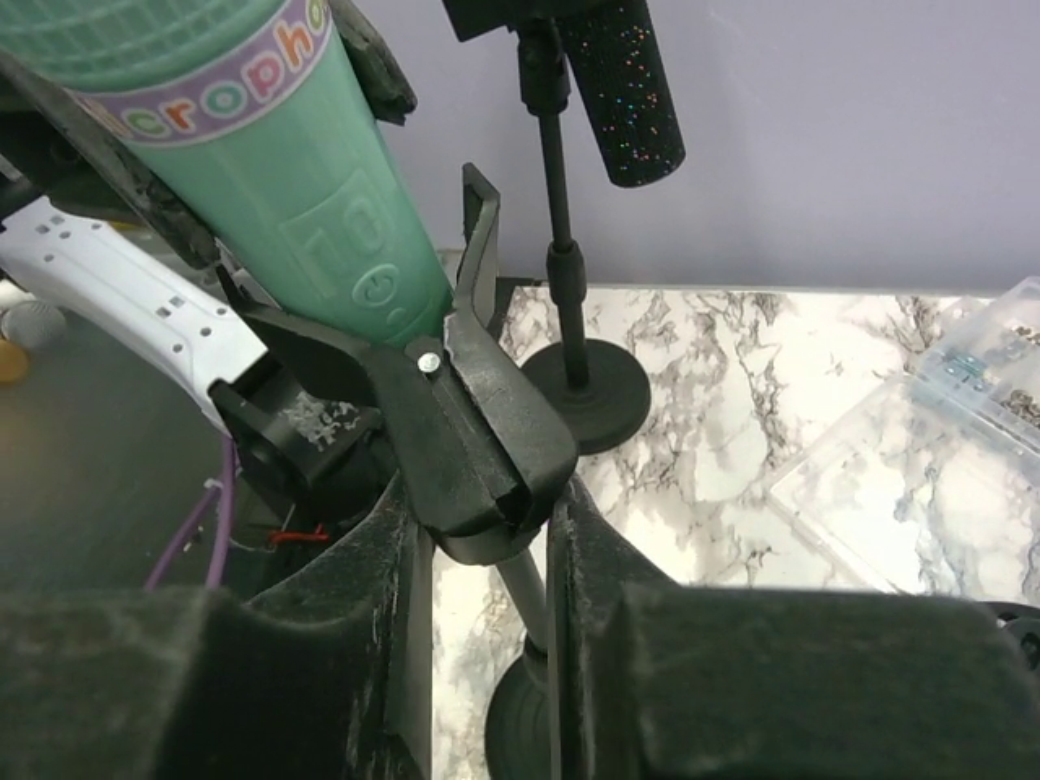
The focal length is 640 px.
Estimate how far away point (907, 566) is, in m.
0.387
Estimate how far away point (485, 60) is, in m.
0.500
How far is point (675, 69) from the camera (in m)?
0.473
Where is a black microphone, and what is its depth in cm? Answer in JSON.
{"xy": [608, 39], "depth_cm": 26.6}
